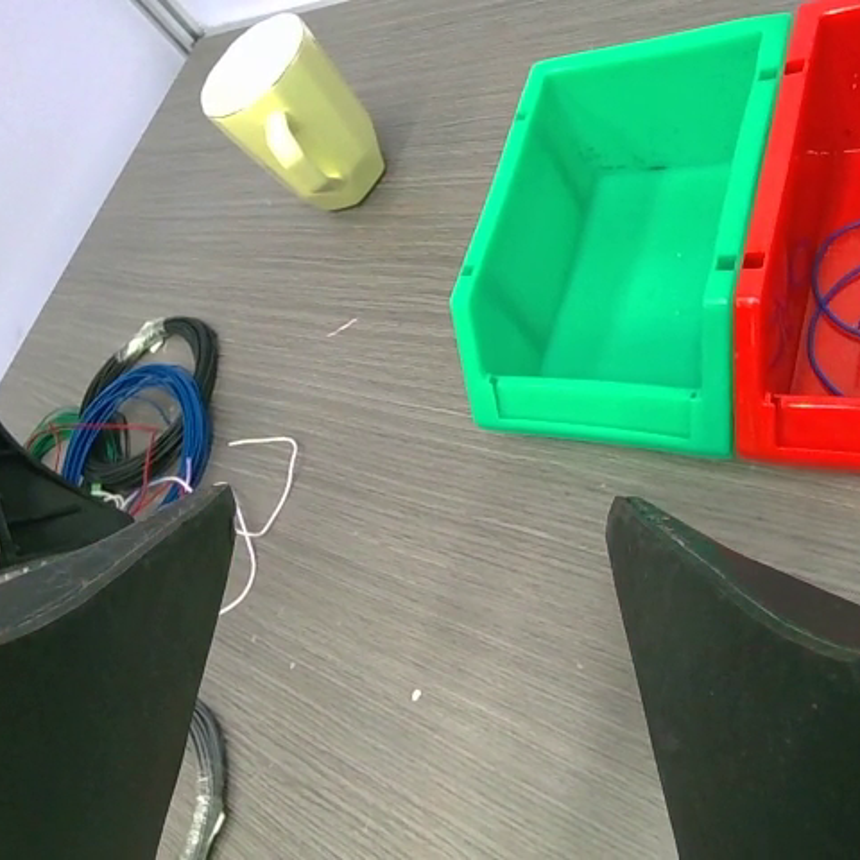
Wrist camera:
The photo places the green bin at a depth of 37 centimetres.
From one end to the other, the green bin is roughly 18 centimetres.
